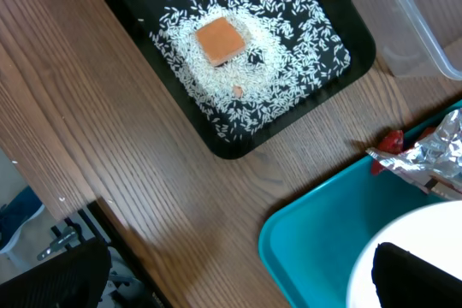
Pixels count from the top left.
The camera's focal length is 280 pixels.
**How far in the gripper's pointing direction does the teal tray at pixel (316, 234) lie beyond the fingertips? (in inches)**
Approx. 7.2 inches.

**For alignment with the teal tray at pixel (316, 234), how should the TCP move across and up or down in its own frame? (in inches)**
It's 3.5 inches right and 6.2 inches down.

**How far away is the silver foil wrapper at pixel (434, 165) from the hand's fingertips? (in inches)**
That's about 10.9 inches.

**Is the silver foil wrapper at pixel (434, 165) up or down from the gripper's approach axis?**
You'd move down.

